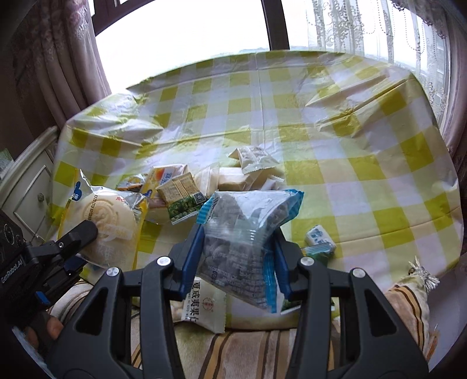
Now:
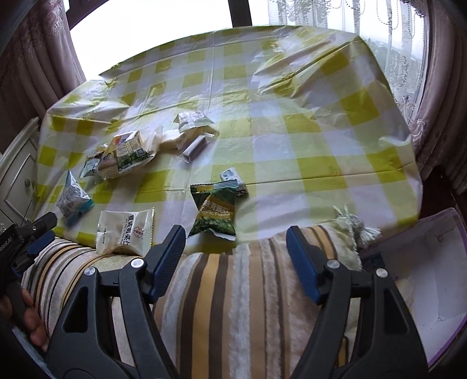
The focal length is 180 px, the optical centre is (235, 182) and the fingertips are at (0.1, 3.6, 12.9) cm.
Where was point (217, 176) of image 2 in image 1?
[301, 234]
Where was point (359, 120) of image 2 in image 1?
[417, 166]
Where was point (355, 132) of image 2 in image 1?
[414, 179]
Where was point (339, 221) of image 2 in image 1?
[416, 277]
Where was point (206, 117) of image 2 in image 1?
[270, 155]
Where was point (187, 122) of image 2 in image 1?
[251, 162]
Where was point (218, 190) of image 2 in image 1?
[315, 257]
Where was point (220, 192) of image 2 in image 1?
[317, 258]
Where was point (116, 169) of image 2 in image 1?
[164, 215]
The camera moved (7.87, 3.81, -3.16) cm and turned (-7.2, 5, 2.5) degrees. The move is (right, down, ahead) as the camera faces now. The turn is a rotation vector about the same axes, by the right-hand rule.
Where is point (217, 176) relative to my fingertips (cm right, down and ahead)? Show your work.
Same point in image 1: (301, 234)
Lens distortion: small
Without the rotation = (301, 234) rotated by (7.2, -5, -2.5) degrees = (284, 207)
Shift in x = 284 - 217 = 67 px
Pixels from centre = 284 - 235 = 49 px
Depth = (focal length * move right - pixels from centre * move ahead) / shift = (180 * 7.87 - 49 * (-3.16)) / 67 = (1416.6 - (-154.84)) / 67 = 1571.44 / 67 = 23.5 cm
Right of the camera = (x - centre x) * depth / focal length = (217 - 235) * 23.5 / 180 = -2.4 cm
Down from the camera = (y - centre y) * depth / focal length = (176 - 182) * 23.5 / 180 = -0.8 cm
Offset = (right, down, depth) - fingertips = (-2.4, -0.8, 23.5) - (0.1, 3.6, 12.9) = (-2.5, -4.4, 10.6) cm
Between the fingers? no
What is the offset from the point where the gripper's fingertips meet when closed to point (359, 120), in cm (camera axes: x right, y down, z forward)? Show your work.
Same point in image 1: (417, 166)
Lens distortion: too large to triangulate
Estimated depth: about 23.1 cm
Right of the camera: about 20.3 cm
Down from the camera: about -10.1 cm
Offset = (right, down, depth) - fingertips = (20.3, -10.1, 23.1) - (0.1, 3.6, 12.9) = (20.2, -13.7, 10.2) cm
Between the fingers? no
